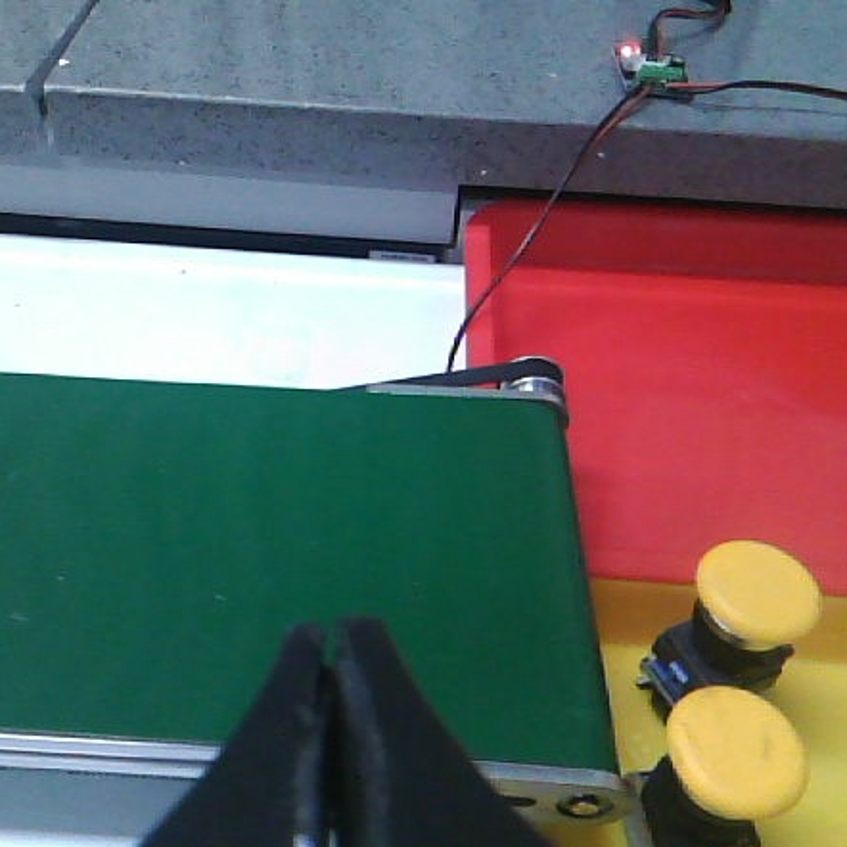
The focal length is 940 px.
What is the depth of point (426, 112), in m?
0.475
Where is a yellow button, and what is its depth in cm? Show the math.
Pixel: (738, 755)
Edges: (680, 780), (789, 726)
Apparent size = sqrt((789 - 680)^2 + (780 - 726)^2) = 122 px
Real size: about 3.6 cm
Distance from the camera = focal length * real size / apparent size = 940 * 3.6 / 122 = 27.7 cm
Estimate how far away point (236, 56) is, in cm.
51.2
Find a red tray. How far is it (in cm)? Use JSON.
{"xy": [754, 355], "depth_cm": 48.9}
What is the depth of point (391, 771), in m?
0.079
